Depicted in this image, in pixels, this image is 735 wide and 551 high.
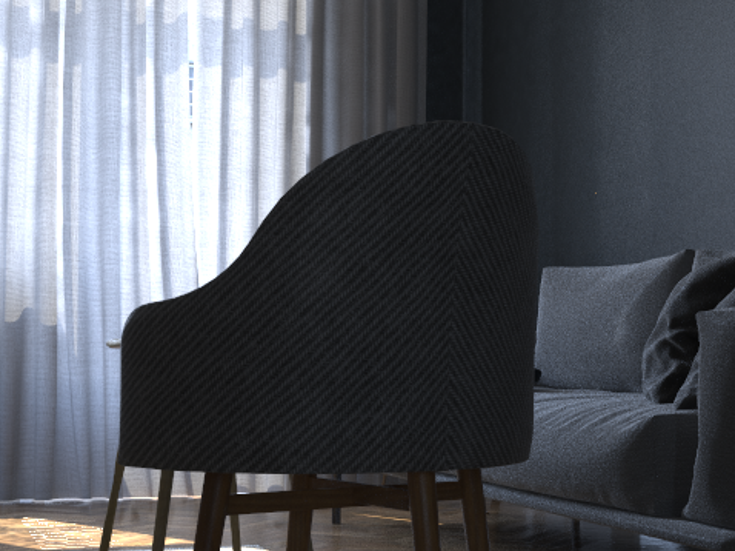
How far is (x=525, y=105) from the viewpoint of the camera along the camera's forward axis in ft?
16.9

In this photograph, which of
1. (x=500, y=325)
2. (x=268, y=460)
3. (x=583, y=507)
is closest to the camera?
(x=268, y=460)

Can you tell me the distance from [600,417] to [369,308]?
1073 millimetres

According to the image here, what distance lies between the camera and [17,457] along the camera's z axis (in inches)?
194

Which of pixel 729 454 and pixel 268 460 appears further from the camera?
pixel 729 454

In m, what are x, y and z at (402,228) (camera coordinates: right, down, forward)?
(0.04, -0.06, 1.75)

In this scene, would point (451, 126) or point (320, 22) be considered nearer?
point (451, 126)

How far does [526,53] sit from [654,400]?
2702 mm

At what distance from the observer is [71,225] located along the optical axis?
16.4 ft

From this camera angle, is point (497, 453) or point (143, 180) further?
point (143, 180)

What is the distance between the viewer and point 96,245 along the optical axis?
507 centimetres

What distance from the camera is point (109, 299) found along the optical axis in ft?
16.4

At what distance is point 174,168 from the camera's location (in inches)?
202

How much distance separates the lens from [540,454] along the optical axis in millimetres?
2747

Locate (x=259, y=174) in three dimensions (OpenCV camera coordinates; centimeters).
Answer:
(-41, -39, 524)

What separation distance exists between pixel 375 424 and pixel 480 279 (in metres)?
0.24

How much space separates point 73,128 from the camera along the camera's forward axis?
5024mm

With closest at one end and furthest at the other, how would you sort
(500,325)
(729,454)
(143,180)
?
(500,325)
(729,454)
(143,180)

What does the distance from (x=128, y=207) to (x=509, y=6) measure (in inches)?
65.6

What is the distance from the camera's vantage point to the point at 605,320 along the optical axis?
12.1 feet

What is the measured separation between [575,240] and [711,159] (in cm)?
88

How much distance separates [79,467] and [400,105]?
1853 millimetres

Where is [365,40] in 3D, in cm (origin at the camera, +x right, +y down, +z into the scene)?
(-1, -93, 540)
